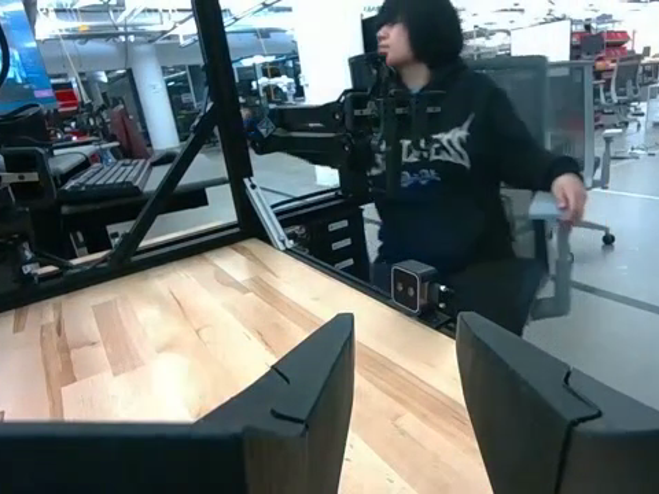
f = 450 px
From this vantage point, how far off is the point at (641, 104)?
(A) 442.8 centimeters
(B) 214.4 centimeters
(A)
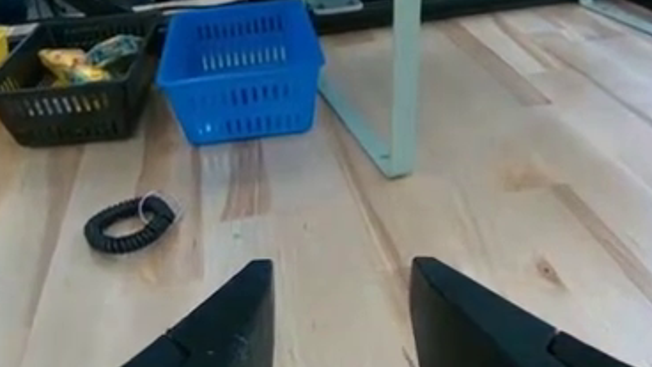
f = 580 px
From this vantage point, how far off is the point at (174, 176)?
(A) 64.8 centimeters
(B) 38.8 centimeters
(B)
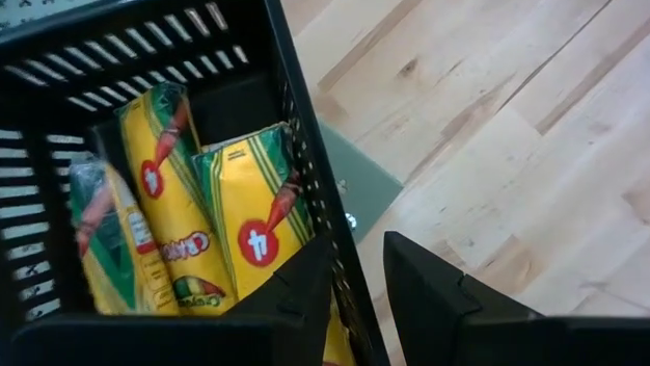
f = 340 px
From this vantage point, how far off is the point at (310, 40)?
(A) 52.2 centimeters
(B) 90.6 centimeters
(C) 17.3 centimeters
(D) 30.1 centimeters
(D)
